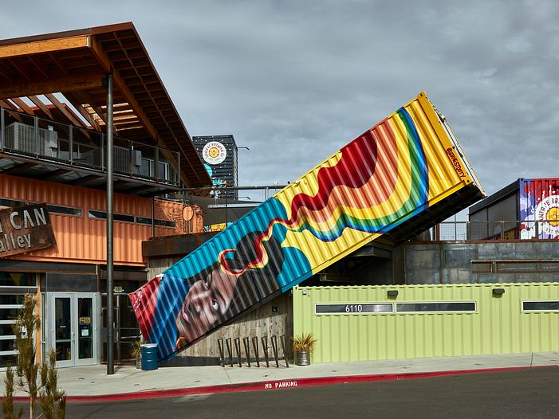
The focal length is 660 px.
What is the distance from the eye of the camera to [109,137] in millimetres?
19355

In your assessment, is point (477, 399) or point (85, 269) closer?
point (477, 399)

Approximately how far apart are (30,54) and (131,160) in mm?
5010

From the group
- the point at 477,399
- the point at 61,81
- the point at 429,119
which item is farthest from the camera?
the point at 61,81

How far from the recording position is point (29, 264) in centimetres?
2131

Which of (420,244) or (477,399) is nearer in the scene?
(477,399)

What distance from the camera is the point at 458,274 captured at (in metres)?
23.9

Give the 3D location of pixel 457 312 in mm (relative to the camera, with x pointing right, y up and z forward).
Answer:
(5150, -2990, 19207)

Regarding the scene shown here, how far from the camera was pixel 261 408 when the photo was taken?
12.1m

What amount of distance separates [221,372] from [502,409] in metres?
9.23

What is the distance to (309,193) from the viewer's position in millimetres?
19605

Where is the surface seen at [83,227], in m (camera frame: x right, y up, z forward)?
(-6.81, -0.62, 23.12)

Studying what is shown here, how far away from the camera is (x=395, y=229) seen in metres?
21.1

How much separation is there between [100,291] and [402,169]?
11603 millimetres

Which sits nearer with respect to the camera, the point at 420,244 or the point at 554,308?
the point at 554,308

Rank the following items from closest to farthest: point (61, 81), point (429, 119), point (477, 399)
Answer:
1. point (477, 399)
2. point (429, 119)
3. point (61, 81)

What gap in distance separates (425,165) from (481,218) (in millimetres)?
20884

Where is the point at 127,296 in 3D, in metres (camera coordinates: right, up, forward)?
(-5.44, -3.14, 23.91)

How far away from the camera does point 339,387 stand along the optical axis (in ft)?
48.2

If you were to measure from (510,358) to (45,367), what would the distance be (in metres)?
14.1

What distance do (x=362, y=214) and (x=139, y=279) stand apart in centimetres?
944

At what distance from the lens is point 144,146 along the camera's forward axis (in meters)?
24.1

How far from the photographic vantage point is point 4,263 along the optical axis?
20.7 metres
